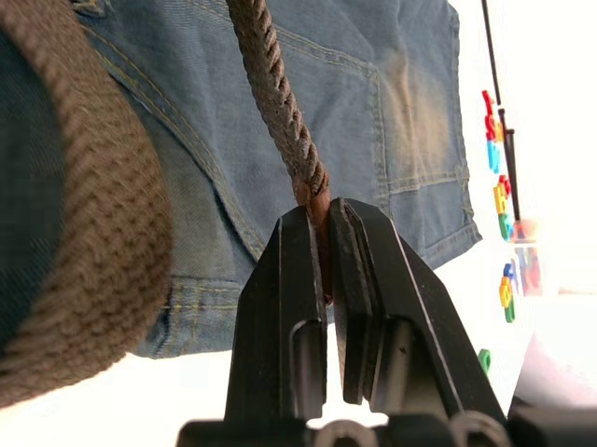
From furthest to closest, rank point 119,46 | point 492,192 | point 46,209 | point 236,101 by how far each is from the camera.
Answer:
1. point 492,192
2. point 236,101
3. point 119,46
4. point 46,209

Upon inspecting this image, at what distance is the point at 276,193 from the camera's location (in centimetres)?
18.9

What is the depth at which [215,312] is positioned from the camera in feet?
0.49

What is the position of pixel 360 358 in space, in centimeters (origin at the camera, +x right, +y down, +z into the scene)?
(1.1, 2.5, 6.6)

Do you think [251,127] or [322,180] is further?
[251,127]

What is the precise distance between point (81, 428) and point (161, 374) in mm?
29

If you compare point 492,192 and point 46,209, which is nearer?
point 46,209

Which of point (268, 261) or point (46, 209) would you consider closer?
point (268, 261)

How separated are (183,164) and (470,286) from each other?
1.267 feet

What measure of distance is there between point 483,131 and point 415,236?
31.9 cm

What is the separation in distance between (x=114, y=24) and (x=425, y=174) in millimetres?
283

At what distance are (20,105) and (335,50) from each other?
196 millimetres

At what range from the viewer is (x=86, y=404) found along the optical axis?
112 millimetres

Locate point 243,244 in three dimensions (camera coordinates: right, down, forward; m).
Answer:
(-0.025, 0.011, 0.169)

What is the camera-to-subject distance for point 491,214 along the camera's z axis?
52.6cm

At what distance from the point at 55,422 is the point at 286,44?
0.660 ft

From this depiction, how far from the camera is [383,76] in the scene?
0.29 meters

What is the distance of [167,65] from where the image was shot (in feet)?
0.48

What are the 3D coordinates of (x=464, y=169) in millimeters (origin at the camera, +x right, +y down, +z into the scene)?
(200, -63, 436)

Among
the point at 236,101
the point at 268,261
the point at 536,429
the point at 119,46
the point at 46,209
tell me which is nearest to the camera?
the point at 536,429

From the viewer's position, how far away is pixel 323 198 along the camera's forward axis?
89 millimetres

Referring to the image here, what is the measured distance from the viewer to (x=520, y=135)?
597mm

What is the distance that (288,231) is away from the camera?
0.259ft
